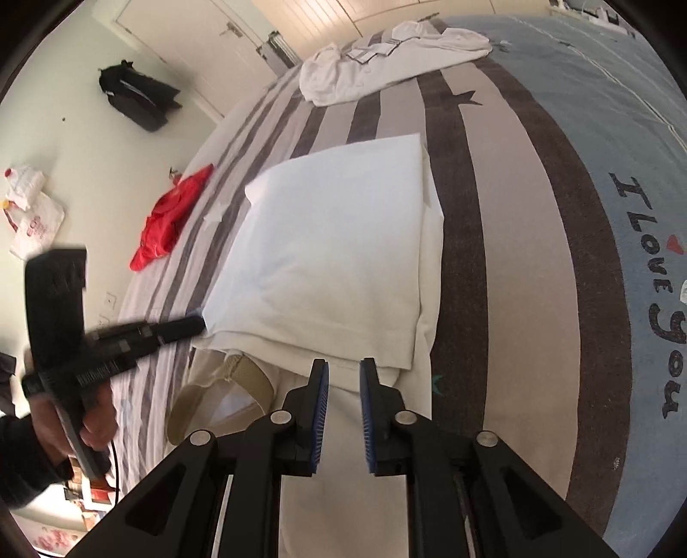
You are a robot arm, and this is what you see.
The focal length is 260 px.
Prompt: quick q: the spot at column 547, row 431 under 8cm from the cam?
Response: No

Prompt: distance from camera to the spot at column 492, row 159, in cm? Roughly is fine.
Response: It's roughly 18cm from the lens.

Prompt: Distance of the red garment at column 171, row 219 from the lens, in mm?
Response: It's roughly 485mm from the lens.

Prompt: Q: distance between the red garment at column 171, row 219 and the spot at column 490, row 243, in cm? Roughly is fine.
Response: Somewhere around 59cm.

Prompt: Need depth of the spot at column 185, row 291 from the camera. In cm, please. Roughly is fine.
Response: That's 36cm.

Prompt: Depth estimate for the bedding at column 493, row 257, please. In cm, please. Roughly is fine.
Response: Approximately 16cm.

